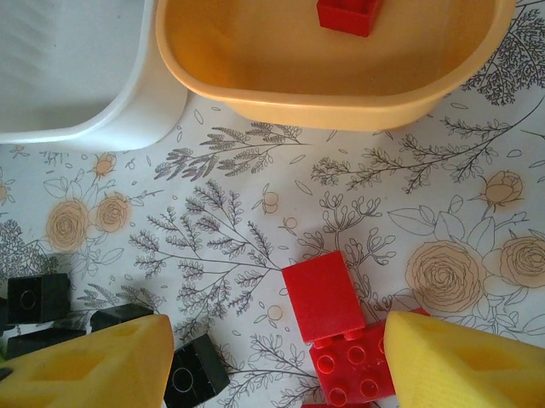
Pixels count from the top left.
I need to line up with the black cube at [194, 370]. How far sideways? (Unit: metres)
Left by 0.045 m
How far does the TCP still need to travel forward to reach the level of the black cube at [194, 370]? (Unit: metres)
0.058 m
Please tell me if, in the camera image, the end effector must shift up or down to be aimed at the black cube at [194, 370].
Down
